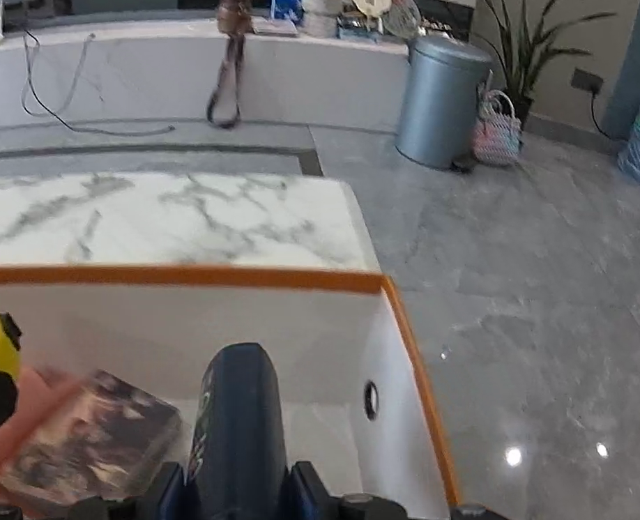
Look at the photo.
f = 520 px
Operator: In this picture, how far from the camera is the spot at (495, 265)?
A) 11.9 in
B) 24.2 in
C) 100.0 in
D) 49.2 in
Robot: D) 49.2 in
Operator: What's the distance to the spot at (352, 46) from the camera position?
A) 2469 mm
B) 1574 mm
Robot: B) 1574 mm
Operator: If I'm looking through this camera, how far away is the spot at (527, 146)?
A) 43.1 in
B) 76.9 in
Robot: B) 76.9 in
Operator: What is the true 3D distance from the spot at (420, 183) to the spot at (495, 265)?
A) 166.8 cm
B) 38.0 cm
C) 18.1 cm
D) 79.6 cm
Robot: B) 38.0 cm
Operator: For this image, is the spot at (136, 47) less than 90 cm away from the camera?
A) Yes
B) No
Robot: B) No
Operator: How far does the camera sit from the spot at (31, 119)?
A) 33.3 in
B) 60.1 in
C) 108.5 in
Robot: B) 60.1 in
